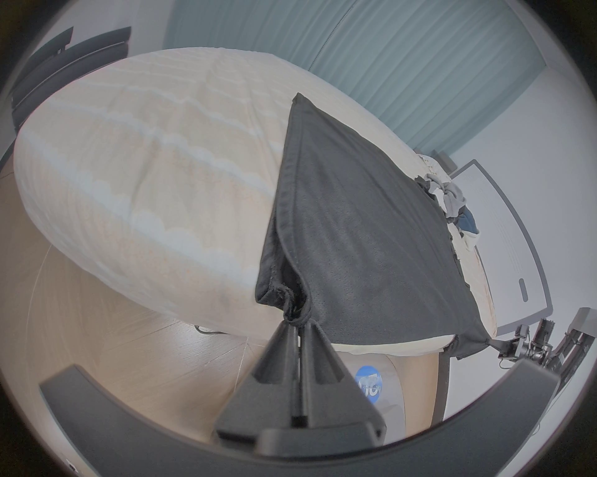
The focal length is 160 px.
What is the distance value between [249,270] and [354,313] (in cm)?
9.4

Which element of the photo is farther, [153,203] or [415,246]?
[415,246]

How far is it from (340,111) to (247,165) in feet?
1.628

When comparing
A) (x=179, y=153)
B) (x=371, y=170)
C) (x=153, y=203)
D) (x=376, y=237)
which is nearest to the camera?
(x=153, y=203)

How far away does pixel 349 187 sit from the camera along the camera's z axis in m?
0.196

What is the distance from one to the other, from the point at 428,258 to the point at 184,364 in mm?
619

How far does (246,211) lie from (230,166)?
0.049 meters

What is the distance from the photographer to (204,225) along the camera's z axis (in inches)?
3.91

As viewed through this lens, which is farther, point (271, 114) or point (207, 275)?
point (271, 114)

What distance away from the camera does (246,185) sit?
0.128m

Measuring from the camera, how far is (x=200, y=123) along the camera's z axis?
13.4 cm

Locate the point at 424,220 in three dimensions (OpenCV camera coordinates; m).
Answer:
(0.277, -0.040, 0.295)

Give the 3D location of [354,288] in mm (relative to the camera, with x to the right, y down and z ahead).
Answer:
(50, 44, 134)

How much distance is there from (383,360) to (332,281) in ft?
1.257

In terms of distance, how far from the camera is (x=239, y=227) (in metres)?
0.111

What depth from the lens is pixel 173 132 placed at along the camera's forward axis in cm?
11.2

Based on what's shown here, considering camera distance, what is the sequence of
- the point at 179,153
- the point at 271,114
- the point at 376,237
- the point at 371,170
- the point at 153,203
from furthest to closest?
1. the point at 371,170
2. the point at 271,114
3. the point at 376,237
4. the point at 179,153
5. the point at 153,203

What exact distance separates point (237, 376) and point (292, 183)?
0.539 meters

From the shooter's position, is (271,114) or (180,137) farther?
(271,114)

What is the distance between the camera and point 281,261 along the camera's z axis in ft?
0.366

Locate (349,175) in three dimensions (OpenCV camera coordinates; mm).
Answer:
(72, -88, 210)

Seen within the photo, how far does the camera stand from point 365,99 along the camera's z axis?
1119 mm

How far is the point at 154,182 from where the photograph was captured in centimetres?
9.0
